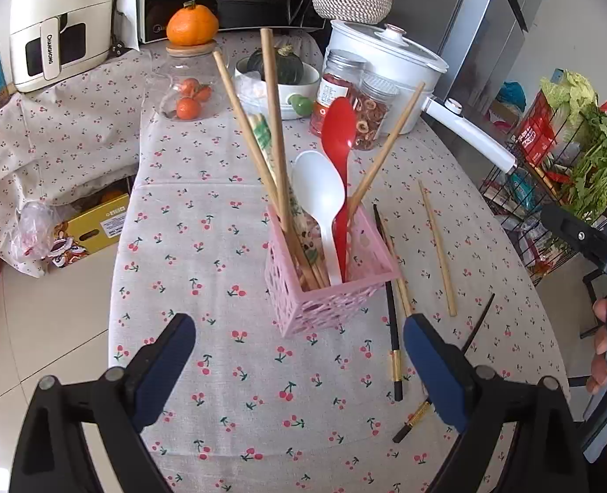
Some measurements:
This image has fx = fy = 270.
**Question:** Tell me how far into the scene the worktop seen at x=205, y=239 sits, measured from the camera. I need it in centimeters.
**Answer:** 27 centimeters.

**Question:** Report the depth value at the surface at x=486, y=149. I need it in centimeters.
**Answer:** 38 centimeters.

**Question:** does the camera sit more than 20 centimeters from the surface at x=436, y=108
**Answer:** Yes.

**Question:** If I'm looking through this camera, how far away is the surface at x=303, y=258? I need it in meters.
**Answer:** 0.20 meters.

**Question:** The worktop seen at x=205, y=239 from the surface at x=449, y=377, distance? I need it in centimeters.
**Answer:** 26 centimeters.

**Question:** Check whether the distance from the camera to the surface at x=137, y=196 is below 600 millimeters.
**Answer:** Yes.

